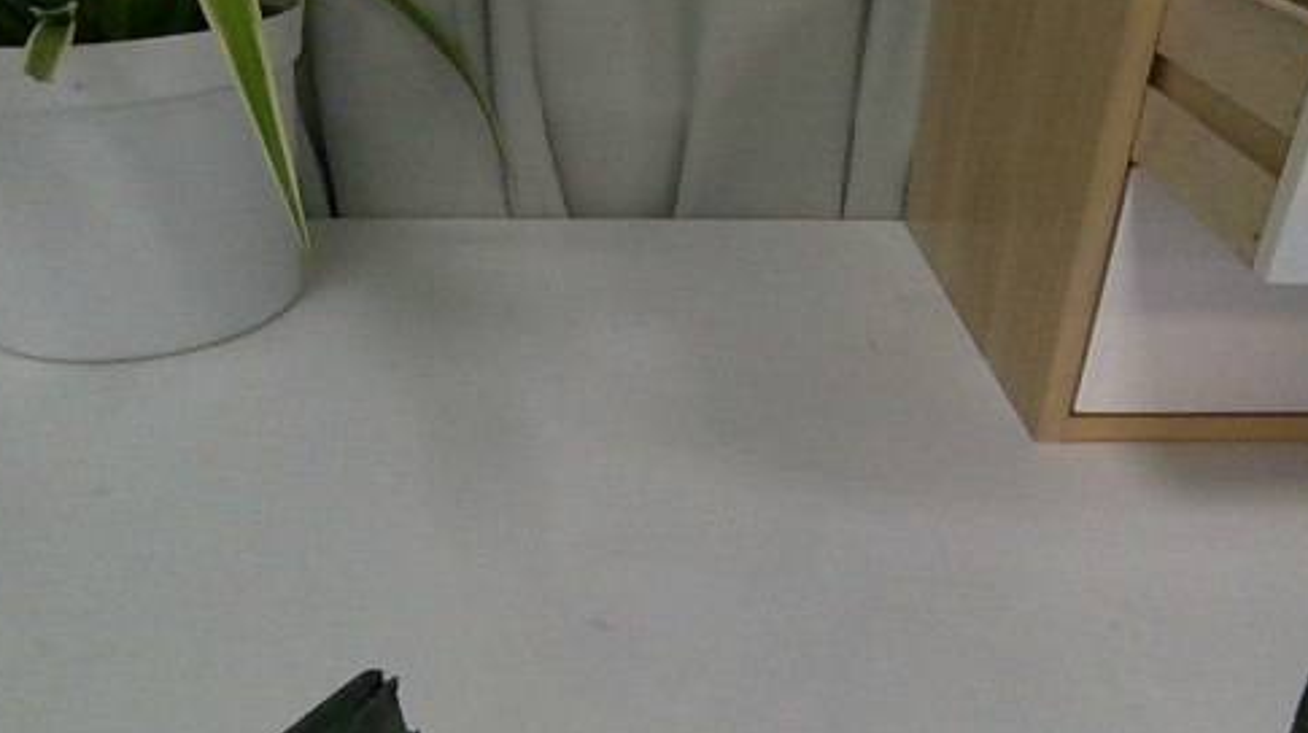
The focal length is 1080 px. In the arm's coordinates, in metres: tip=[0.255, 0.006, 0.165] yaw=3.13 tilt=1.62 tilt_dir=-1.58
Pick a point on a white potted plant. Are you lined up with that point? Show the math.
White potted plant: pixel (101, 176)
Where the gripper would land if it went straight down: below the image
Error right in the image ≈ -0.256 m
Error up in the image ≈ 0.345 m
Image right, in the arm's axes = (cos(yaw), sin(yaw)) = (cos(3.13), sin(3.13)) = (-1.000, 0.012)
Image up, in the arm's axes = (-sin(yaw), cos(yaw)) = (-0.012, -1.000)
Move = error right * image right + error up * image up = -0.256 * (-1.000, 0.012) + 0.345 * (-0.012, -1.000) = (0.252, -0.348) m
Goal = tip + move = (0.255, 0.006) + (0.252, -0.348) = (0.507, -0.342) m
Distance to move = sqrt(0.252^2 + (-0.348)^2) = 0.430 m
Lined up (within 0.02 m)? 0.430 >= 0.02, so no
